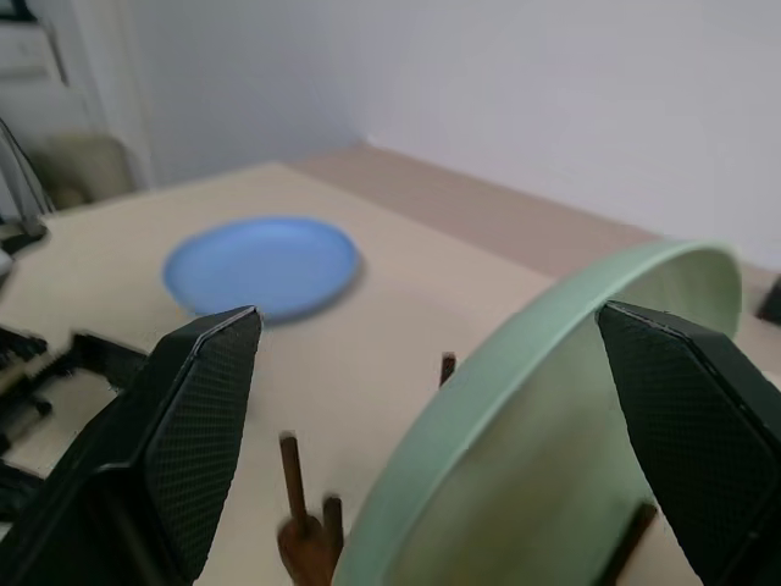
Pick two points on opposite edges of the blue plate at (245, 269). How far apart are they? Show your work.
Actual span ≈ 18.7 cm
Edge pixels: (164, 269), (356, 269)
Span in pixels = 356 - 164 = 192 px
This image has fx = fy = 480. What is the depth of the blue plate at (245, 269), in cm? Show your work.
Distance from the camera = focal length * actual span / span in pixels = 480 * 18.7 / 192 = 46.8 cm
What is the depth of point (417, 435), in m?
0.093
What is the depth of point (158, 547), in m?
0.060
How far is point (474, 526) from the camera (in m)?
0.141
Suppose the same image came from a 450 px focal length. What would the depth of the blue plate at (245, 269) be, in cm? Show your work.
Distance from the camera = focal length * actual span / span in pixels = 450 * 18.7 / 192 = 43.8 cm
